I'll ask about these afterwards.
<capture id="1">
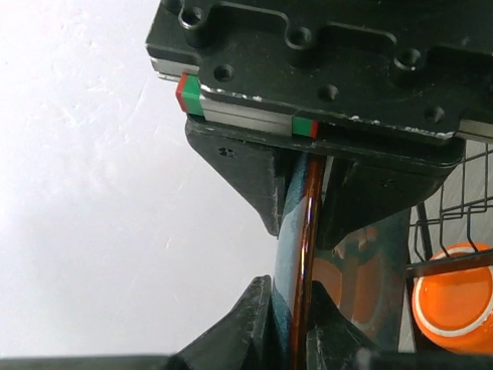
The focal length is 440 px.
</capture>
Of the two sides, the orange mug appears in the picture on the right.
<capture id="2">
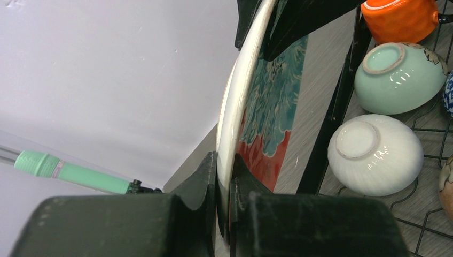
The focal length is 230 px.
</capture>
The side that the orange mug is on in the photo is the right.
